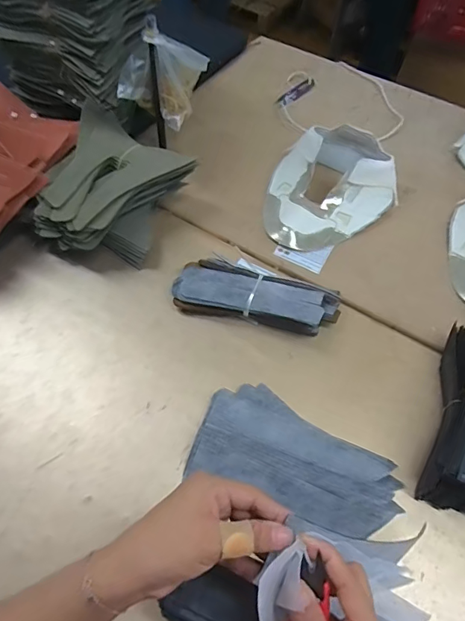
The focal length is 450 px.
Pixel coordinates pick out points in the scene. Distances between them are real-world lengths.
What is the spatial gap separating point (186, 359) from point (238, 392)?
0.258ft

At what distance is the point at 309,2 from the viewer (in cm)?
221.3

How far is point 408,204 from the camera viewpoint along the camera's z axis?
704 mm

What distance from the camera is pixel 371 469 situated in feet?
1.572

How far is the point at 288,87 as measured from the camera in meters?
0.852

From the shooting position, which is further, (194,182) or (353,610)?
(194,182)

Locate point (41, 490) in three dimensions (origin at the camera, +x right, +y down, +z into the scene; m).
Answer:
(-0.195, 0.184, 0.464)

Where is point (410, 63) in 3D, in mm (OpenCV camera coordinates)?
(725, -1005, 1848)

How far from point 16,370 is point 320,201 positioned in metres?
0.473

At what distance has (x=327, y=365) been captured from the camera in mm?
556

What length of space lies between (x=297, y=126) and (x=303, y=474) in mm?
605

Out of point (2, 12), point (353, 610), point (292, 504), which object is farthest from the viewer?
point (2, 12)

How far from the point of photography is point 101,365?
54.4 cm

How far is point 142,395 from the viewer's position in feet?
1.728

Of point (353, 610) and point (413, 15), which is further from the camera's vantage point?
point (413, 15)

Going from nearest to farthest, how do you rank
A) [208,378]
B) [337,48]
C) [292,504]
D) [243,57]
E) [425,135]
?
1. [292,504]
2. [208,378]
3. [425,135]
4. [243,57]
5. [337,48]

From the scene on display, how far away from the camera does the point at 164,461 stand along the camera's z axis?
1.602 ft

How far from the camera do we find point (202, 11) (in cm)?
214.2

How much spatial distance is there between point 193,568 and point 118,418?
243 millimetres

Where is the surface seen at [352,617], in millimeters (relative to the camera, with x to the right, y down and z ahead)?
(77, 197, 291)

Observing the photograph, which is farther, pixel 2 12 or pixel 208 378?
pixel 2 12

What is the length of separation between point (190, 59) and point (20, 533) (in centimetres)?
60.9

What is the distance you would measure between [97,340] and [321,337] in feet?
0.917
